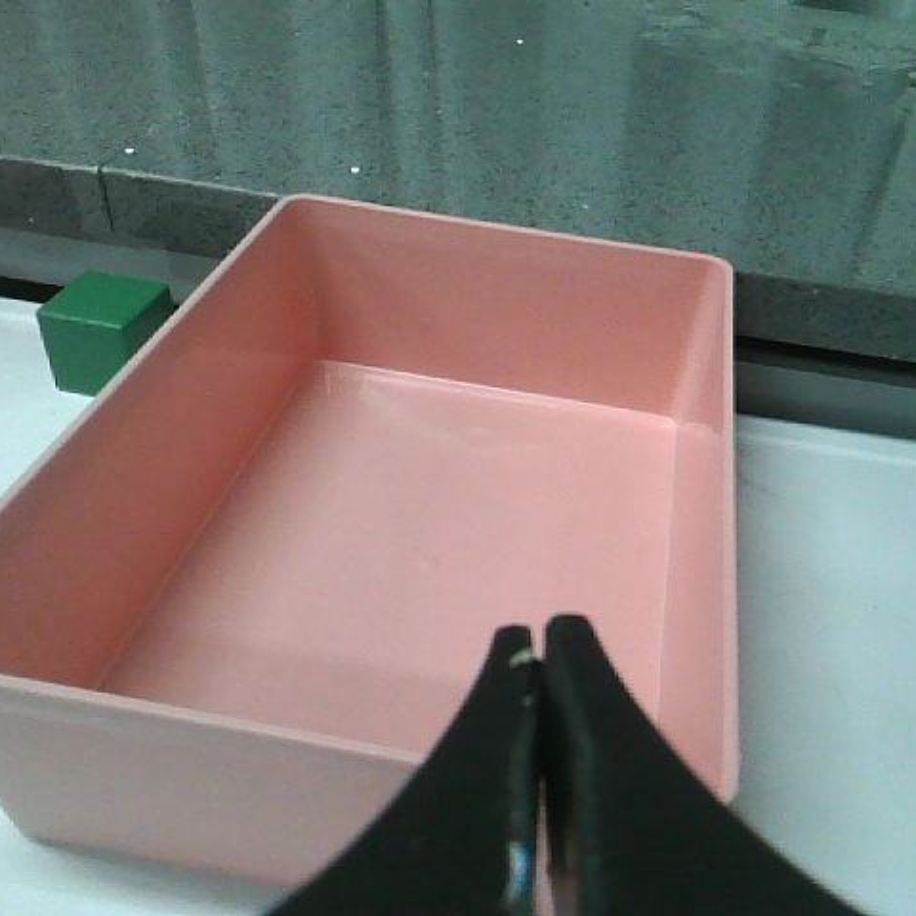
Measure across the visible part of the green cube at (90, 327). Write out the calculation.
Actual size ≈ 6.6 cm
Edges: (52, 366), (139, 279)
Apparent size = sqrt((139 - 52)^2 + (366 - 279)^2) = 123 px
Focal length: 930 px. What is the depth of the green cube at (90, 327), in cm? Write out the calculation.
Depth = focal length * actual size / apparent size = 930 * 6.6 / 123 = 49.9 cm
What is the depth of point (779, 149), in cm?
64.1
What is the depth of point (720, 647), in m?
0.299
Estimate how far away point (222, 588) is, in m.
0.410
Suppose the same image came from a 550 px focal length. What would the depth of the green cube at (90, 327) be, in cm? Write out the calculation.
Depth = focal length * actual size / apparent size = 550 * 6.6 / 123 = 29.5 cm
